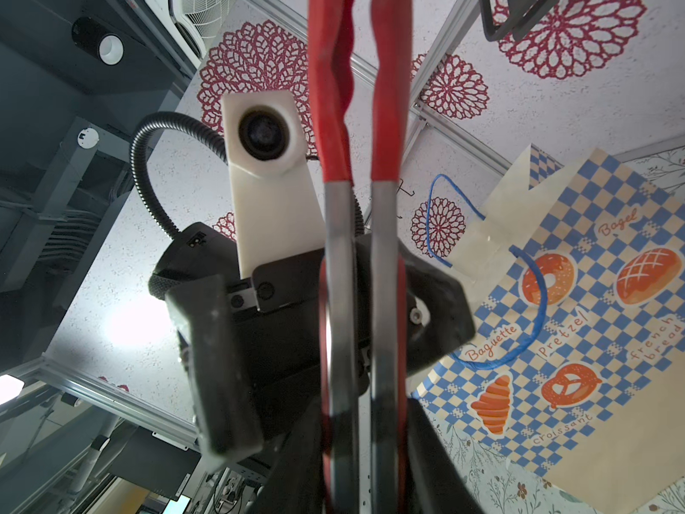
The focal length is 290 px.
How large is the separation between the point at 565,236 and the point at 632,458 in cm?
25.2

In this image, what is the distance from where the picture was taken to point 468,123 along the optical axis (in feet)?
2.443

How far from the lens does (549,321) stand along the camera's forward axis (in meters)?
0.251

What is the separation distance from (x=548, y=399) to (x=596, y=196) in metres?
0.189

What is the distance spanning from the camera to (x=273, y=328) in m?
0.137

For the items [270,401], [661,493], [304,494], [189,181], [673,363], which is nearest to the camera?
[304,494]

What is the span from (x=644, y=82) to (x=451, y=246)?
504 mm

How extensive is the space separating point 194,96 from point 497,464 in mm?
1022

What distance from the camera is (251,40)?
77.4 cm

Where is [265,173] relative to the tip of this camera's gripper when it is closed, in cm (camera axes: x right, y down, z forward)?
(-4.3, -8.5, 4.4)

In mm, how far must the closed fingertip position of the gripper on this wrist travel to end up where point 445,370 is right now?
219

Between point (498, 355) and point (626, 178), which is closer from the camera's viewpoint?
point (626, 178)

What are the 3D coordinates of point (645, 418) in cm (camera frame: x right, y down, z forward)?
(30.3, 15.1, 26.5)

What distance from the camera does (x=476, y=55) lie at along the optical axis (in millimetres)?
548

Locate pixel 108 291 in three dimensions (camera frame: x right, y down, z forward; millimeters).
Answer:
(-597, 83, 794)

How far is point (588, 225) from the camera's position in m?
0.222

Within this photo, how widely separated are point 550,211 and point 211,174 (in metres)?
0.783

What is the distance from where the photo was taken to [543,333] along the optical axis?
25.5 cm

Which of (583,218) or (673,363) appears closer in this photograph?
(583,218)

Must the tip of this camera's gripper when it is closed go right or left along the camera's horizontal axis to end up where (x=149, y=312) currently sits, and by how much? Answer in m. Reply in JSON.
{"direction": "left", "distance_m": 0.507}

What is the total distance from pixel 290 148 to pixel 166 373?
86.6 centimetres

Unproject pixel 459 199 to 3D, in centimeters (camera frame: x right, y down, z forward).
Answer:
(35.3, -16.1, 83.0)

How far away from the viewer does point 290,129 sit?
0.457 ft

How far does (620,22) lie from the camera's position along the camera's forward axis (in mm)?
368

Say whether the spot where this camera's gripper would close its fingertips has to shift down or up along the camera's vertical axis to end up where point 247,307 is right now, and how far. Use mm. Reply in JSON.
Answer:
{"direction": "up", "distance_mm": 27}

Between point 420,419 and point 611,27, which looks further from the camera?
point 611,27

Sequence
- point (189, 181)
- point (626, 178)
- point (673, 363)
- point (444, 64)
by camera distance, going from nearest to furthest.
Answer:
point (626, 178) → point (673, 363) → point (444, 64) → point (189, 181)
